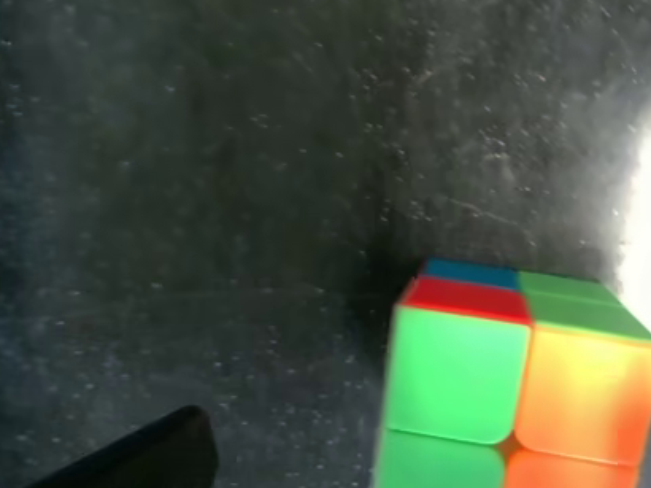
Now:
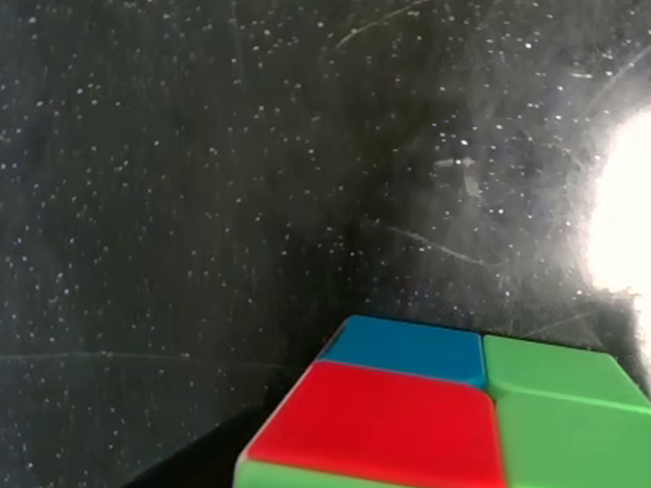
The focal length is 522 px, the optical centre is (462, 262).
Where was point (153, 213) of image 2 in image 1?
[299, 196]
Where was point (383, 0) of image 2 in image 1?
[447, 53]
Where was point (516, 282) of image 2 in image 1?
[538, 236]
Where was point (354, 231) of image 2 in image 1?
[430, 204]
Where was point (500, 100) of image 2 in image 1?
[525, 115]
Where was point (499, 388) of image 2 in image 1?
[526, 291]
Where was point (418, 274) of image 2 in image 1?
[472, 231]
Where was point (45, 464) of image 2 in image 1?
[228, 364]
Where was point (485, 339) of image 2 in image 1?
[517, 272]
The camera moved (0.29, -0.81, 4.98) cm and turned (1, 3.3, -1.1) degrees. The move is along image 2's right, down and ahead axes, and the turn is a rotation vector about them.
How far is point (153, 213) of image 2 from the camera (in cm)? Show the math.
Same point in image 1: (299, 196)
Lens distortion: small
Without the rotation = (299, 196) rotated by (-1, -3.3, 1.1) degrees = (267, 201)
Disparity in x = 267 − 153 = 114 px
Pixels from centre = 267 − 462 = -195 px
Depth = (focal length × move right − pixels from centre × move ahead) ÷ disparity = (522 × 0.29 − (-195) × 4.98) ÷ 114 = (151.38 − (-971.1)) ÷ 114 = 1122.48 ÷ 114 = 9.8 cm
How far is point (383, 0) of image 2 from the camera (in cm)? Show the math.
Same point in image 1: (447, 53)
Lens distortion: small
Without the rotation = (447, 53) rotated by (-1, -3.3, 1.1) degrees = (421, 62)
Disparity in y = 62 − 0 = 62 px
Pixels from centre = 62 − 262 = -200 px
Depth = (focal length × move down − pixels from centre × move ahead) ÷ disparity = (522 × (-0.81) − (-200) × 4.98) ÷ 62 = (-422.82 − (-996)) ÷ 62 = 573.18 ÷ 62 = 9.2 cm
